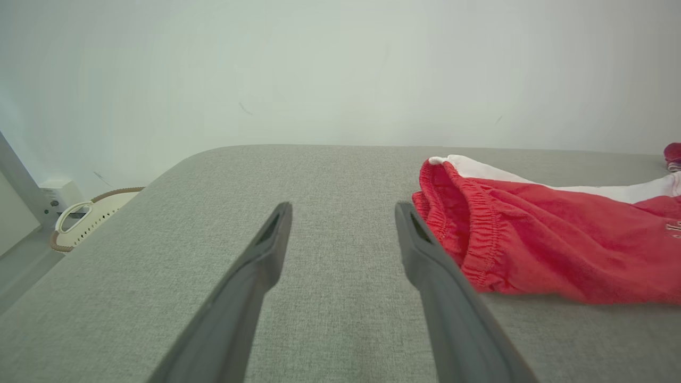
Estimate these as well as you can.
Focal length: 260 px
Of the point at column 120, row 135 and the point at column 594, row 213, the more remote from the camera is the point at column 120, row 135.
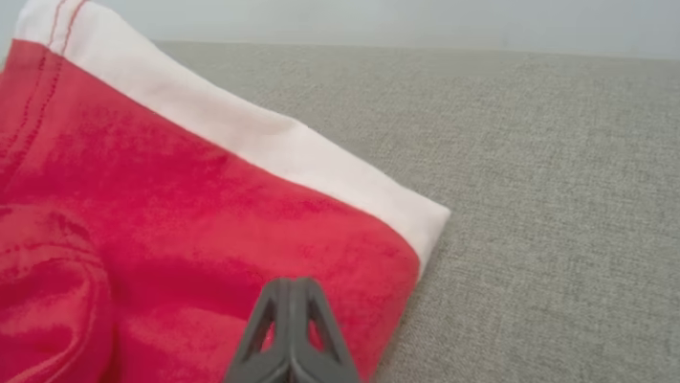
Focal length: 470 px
Of the point at column 404, row 54 and the point at column 625, row 173, the more remote from the camera is the point at column 404, row 54.
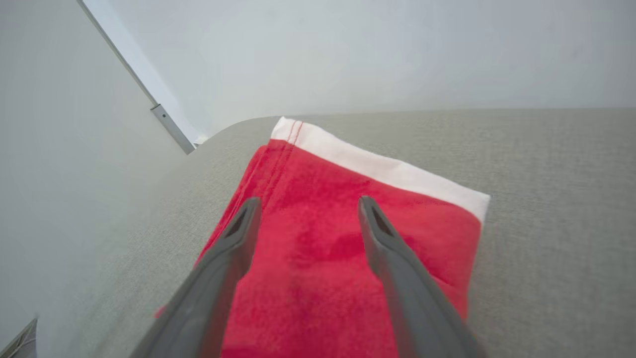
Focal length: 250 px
Of the point at column 574, row 321 and the point at column 77, row 292, the more remote from the camera is the point at column 77, row 292.
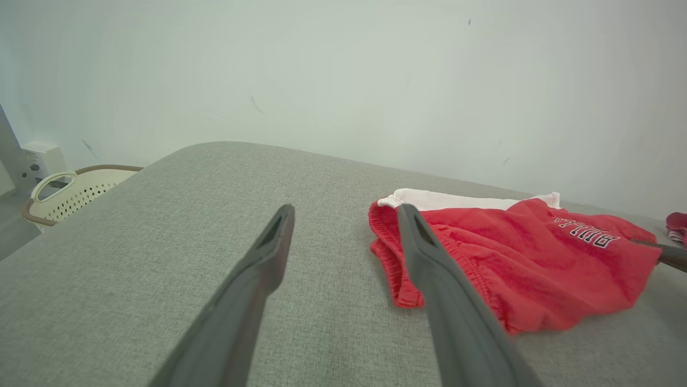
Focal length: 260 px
Of the point at column 95, row 329 and the point at column 371, row 98, the more remote from the camera is the point at column 371, row 98.
